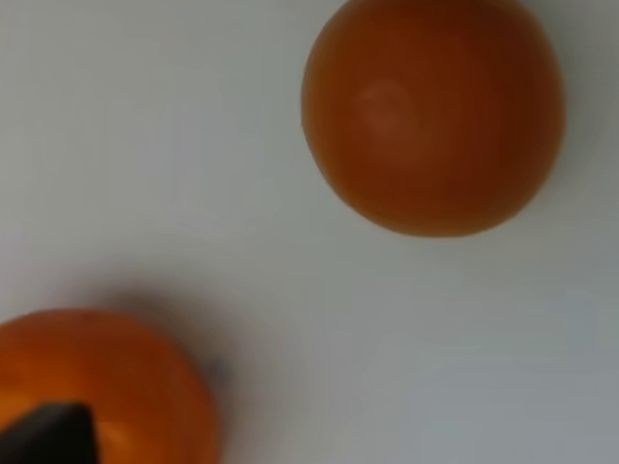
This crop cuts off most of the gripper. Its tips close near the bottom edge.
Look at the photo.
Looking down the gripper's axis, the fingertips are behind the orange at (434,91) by 12.2 cm.
